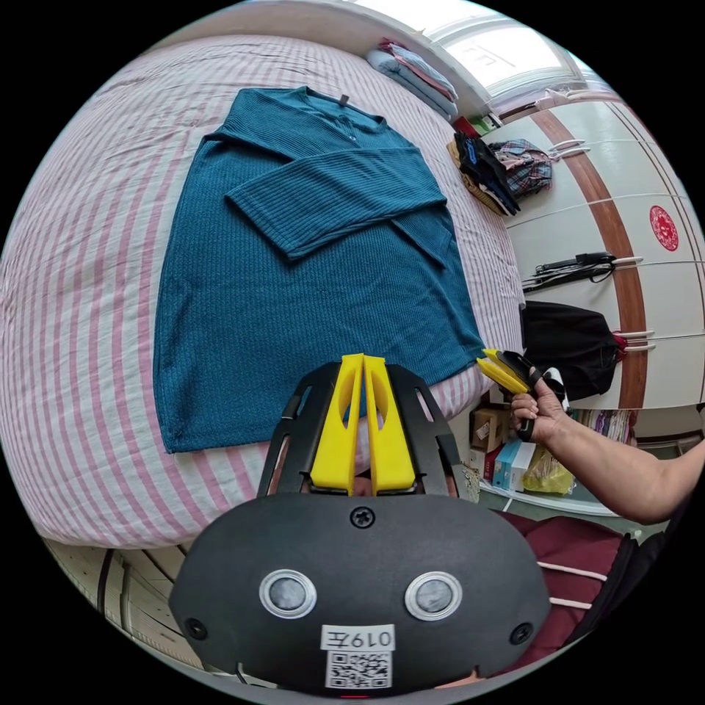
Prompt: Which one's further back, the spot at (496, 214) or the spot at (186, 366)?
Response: The spot at (496, 214).

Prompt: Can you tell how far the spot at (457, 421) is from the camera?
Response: About 1.657 m from the camera.

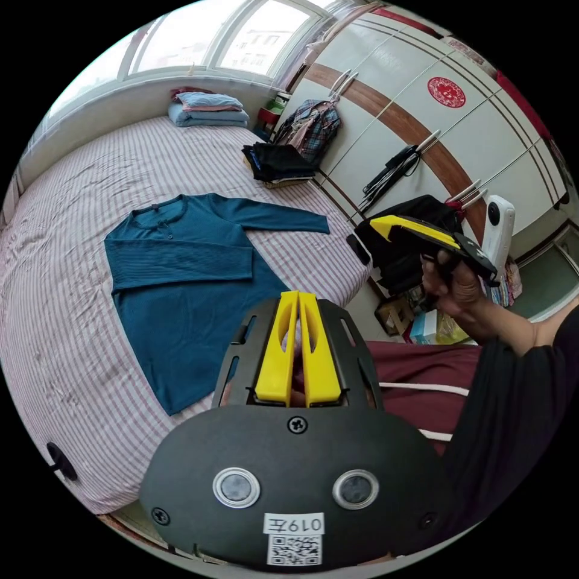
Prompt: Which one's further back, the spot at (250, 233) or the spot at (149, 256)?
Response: The spot at (250, 233).

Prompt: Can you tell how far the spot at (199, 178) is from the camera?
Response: About 0.686 m from the camera.

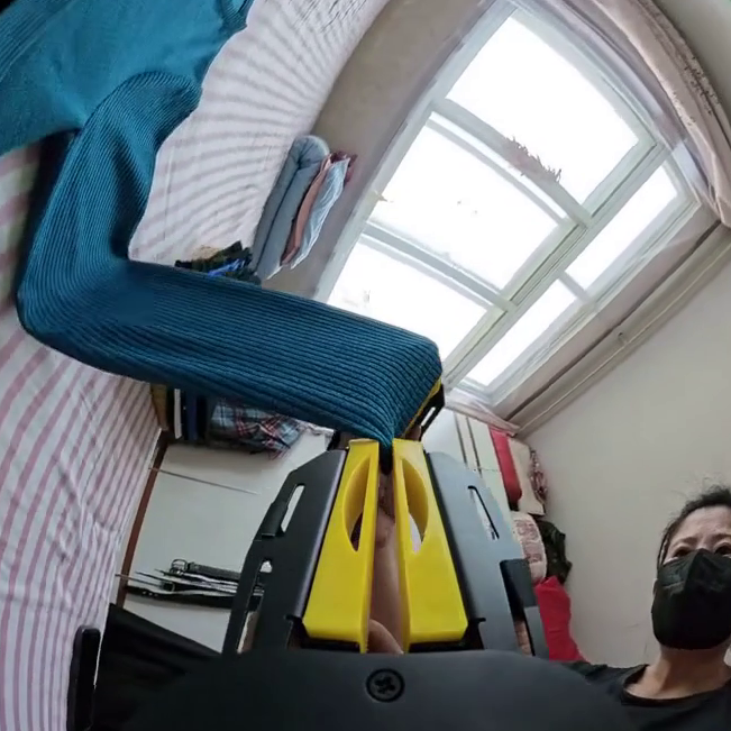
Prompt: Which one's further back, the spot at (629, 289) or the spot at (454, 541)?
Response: The spot at (629, 289).

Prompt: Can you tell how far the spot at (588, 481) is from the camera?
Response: About 2.211 m from the camera.

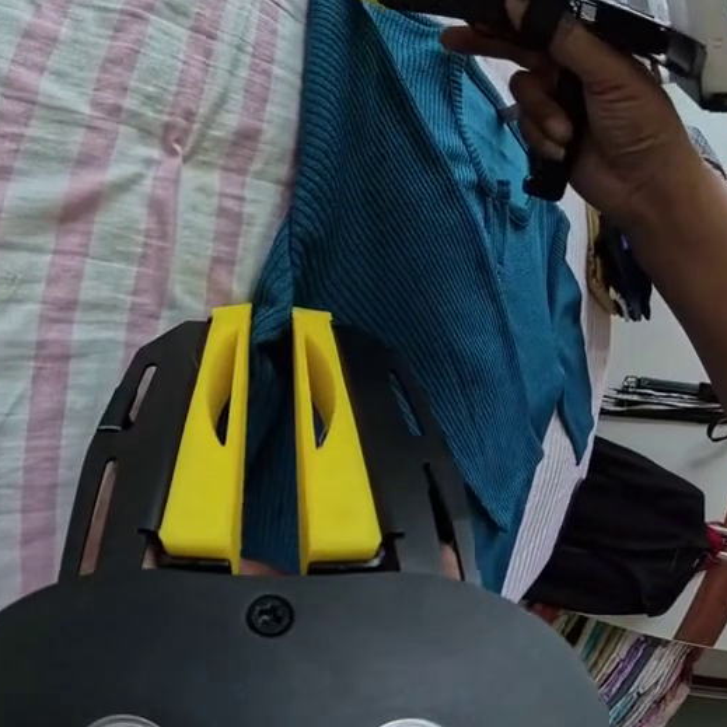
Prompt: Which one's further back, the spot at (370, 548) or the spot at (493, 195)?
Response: The spot at (493, 195).

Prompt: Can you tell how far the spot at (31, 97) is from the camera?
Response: About 0.092 m from the camera.

